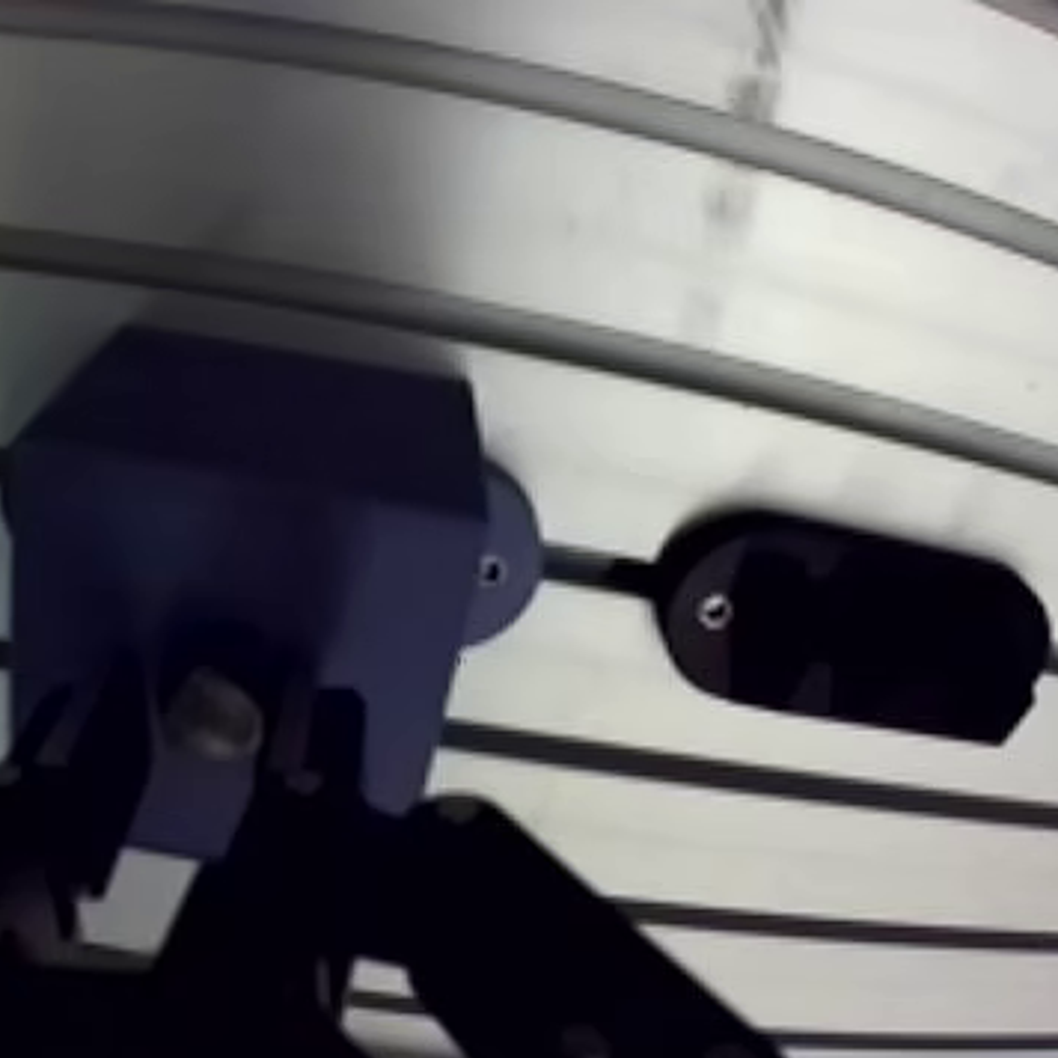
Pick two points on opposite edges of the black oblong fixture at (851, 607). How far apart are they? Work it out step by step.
Physical size ≈ 4.3 cm
Opposite edges: (834, 717), (864, 532)
Size in pixels = √((864 − 834)² + (717 − 532)²) = 187 px
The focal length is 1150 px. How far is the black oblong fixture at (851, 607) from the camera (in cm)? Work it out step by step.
Depth = focal length × physical size ÷ size in pixels = 1150 × 4.3 ÷ 187 = 26.4 cm
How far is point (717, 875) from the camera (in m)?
0.30
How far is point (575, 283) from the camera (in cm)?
22.3
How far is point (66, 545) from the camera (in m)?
0.17
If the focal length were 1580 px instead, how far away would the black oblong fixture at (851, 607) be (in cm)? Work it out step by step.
Depth = focal length × physical size ÷ size in pixels = 1580 × 4.3 ÷ 187 = 36.3 cm
